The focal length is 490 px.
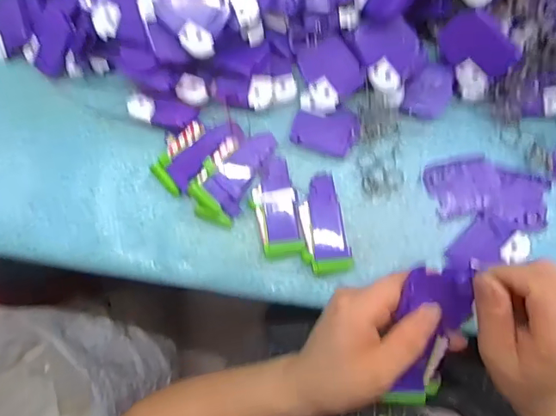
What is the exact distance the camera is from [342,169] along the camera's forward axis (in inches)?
18.24

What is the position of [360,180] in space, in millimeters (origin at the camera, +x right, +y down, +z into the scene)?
(77, -25, 461)

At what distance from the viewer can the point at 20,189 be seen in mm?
491

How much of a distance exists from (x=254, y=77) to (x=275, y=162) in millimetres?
80

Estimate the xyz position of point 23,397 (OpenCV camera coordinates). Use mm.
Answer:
(-434, 324, 844)

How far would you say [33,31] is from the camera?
1.622 ft

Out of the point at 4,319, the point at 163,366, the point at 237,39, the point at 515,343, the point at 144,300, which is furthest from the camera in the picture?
the point at 144,300

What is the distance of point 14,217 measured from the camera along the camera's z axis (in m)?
0.487

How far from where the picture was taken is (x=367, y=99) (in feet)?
1.499

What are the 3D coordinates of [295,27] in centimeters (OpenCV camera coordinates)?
(1.6, -16.7, 45.6)

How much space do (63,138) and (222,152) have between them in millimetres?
169

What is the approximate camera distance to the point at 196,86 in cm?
46.3

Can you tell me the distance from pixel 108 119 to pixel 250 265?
8.06 inches

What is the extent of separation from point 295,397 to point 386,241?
17.0 cm

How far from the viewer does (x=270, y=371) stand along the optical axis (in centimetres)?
37.2

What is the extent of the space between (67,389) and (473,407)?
2.300ft

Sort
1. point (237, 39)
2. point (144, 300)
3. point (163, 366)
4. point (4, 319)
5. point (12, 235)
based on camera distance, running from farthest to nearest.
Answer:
point (144, 300) > point (163, 366) > point (4, 319) > point (12, 235) > point (237, 39)

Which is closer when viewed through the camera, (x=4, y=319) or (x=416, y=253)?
(x=416, y=253)

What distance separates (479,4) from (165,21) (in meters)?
0.259

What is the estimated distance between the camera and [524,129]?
44.8 cm

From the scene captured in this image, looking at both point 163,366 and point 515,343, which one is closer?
point 515,343

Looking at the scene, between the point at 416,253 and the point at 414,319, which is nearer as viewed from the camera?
the point at 414,319

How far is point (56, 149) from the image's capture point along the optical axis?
49.3 centimetres
